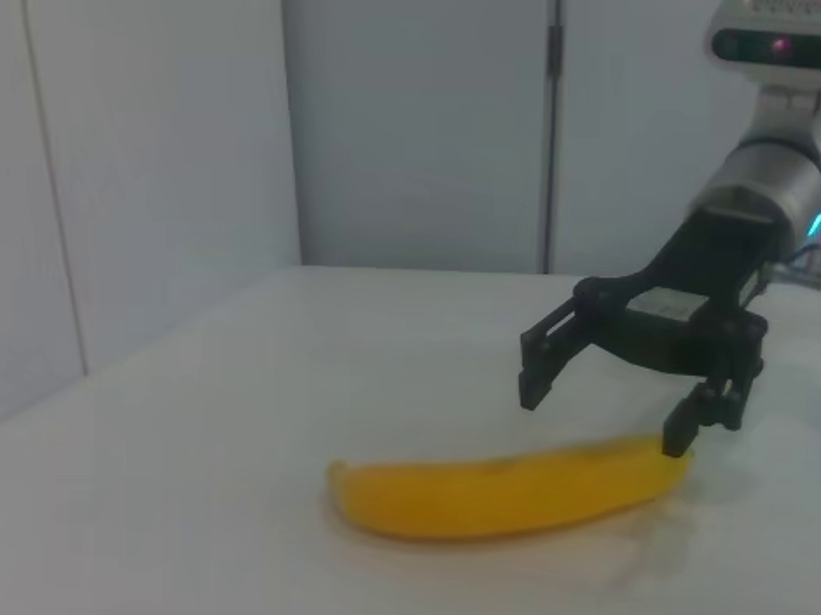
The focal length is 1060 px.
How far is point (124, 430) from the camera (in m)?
0.69
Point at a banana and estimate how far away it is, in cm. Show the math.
Pixel: (502, 493)
Opposite edges: (336, 507), (682, 477)
Size in the image = √((682 - 336)² + (507 - 477)²) = 347 px
Physical size ≈ 17.4 cm
Distance = focal length × physical size / size in the image = 1060 × 17.4 / 347 = 53.2 cm
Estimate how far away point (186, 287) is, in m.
0.90
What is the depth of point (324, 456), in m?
0.62
